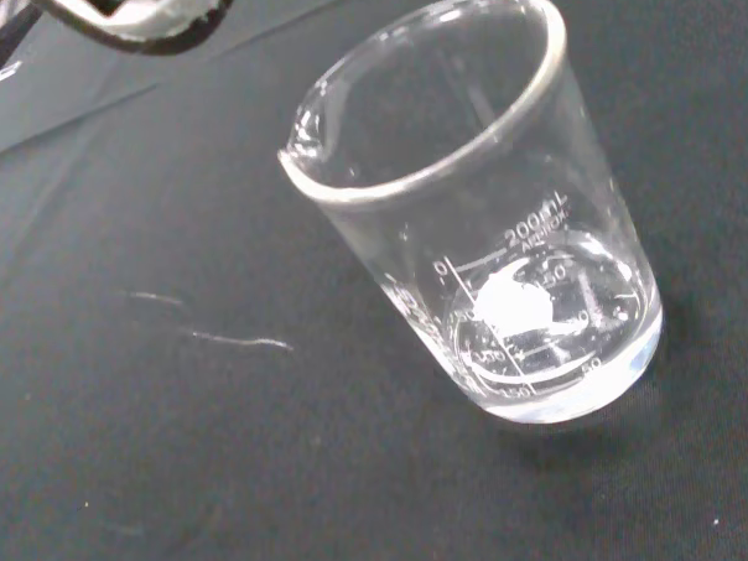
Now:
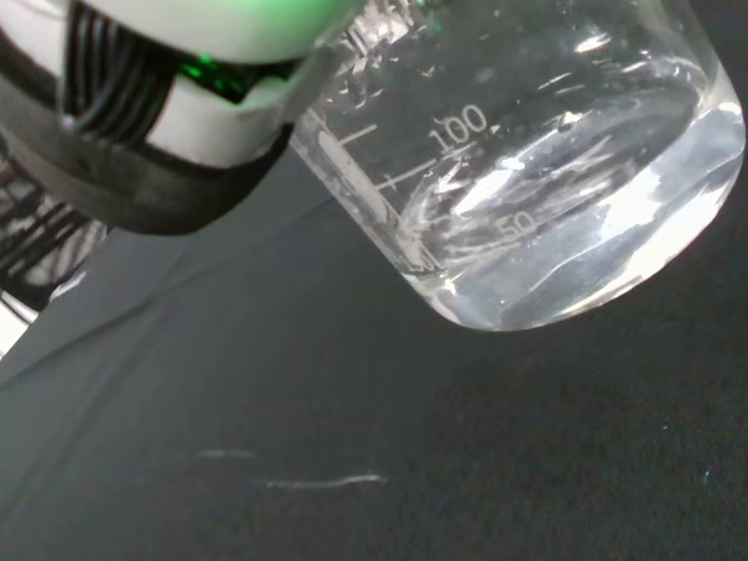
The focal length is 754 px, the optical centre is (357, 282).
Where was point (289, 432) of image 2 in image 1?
[213, 287]
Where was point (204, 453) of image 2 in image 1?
[139, 294]
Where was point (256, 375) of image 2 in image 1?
[188, 223]
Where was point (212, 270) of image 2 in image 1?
[149, 91]
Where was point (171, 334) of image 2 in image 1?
[109, 159]
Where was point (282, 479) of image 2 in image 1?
[205, 332]
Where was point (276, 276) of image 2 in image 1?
[211, 114]
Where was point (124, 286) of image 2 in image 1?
[61, 89]
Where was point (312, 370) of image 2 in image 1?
[238, 229]
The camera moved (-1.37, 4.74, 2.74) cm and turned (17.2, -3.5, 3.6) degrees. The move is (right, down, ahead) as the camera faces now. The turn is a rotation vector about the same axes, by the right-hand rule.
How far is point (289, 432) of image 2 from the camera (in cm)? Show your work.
In image 1: (213, 287)
Lens distortion: small
With the camera's turn undone = (213, 287) rotated by (-17.2, 3.5, -3.6) degrees = (263, 528)
Shift in y = 528 − 432 = 96 px
Pixels from centre = 528 − 282 = 246 px
Depth = (focal length × move down − pixels from centre × move ahead) / shift = (754 × 4.74 − 246 × 2.74) / 96 = (3573.96 − 674.04) / 96 = 2899.92 / 96 = 30.2 cm
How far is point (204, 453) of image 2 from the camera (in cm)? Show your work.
In image 1: (139, 294)
Lens distortion: small
With the camera's turn undone = (139, 294) rotated by (-17.2, 3.5, -3.6) degrees = (187, 540)
Shift in y = 540 − 453 = 87 px
Pixels from centre = 540 − 282 = 258 px
Depth = (focal length × move down − pixels from centre × move ahead) / shift = (754 × 4.74 − 258 × 2.74) / 87 = (3573.96 − 706.92) / 87 = 2867.04 / 87 = 33.0 cm
